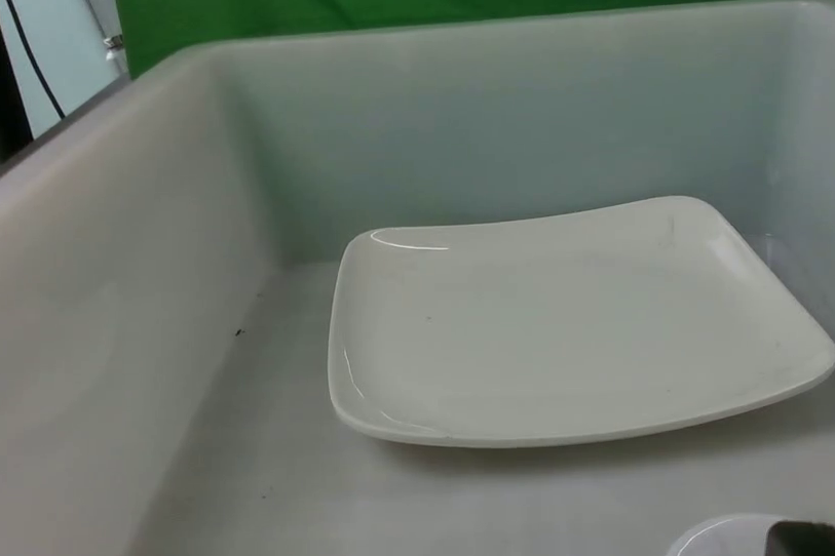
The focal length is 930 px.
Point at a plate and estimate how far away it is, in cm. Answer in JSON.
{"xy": [604, 323], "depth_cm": 49.1}
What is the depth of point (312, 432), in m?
0.443
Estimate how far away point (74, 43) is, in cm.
207.6
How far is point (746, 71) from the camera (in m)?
0.550
